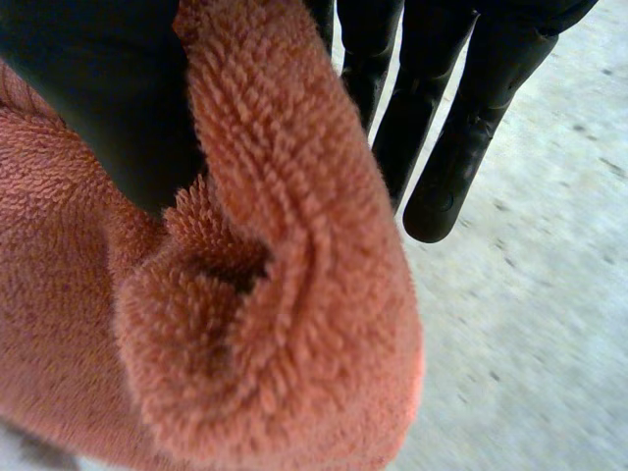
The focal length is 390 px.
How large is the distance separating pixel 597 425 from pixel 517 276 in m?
0.172

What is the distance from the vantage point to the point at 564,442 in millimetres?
399

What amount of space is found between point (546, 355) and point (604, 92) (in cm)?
42.5

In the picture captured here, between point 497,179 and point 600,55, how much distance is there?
1.008 ft

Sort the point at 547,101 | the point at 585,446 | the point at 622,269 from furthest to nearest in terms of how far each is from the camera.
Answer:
1. the point at 547,101
2. the point at 622,269
3. the point at 585,446

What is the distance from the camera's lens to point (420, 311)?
46.6 centimetres

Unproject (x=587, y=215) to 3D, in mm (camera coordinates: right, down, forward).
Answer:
(364, -22, 503)

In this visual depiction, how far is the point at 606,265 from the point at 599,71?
33.4 cm

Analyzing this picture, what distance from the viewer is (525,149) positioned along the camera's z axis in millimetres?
551

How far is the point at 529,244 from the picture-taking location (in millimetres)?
492

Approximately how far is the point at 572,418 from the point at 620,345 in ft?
0.341

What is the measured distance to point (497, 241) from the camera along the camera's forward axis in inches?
19.52

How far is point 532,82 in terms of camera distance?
603 millimetres

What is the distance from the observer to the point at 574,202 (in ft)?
1.680

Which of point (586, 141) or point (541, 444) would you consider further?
point (586, 141)

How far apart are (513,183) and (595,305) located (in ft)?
0.593

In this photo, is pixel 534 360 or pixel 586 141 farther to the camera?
pixel 586 141

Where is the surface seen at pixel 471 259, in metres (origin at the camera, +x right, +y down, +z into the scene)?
(0.204, 0.034, 0.489)

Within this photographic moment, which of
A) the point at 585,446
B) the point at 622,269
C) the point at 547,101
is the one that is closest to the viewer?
the point at 585,446

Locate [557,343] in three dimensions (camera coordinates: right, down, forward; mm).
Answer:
(284, 128, 440)

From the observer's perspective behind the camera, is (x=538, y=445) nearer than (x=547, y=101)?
Yes

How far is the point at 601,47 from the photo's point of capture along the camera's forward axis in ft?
2.045

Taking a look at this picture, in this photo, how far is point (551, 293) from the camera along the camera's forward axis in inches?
18.25
